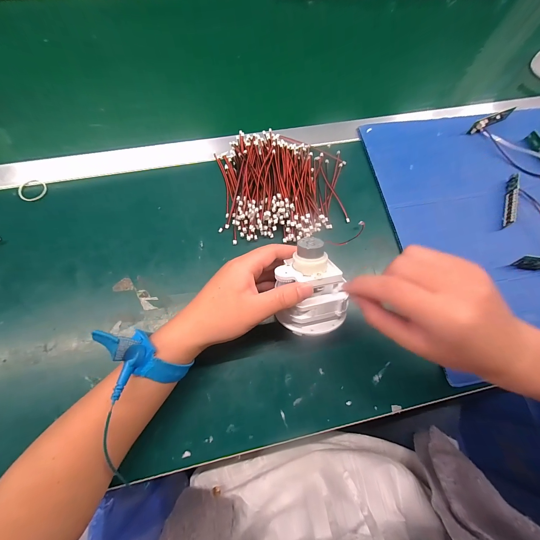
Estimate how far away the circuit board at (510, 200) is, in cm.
33.4
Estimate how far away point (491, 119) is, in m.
0.371
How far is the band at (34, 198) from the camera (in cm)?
32.9
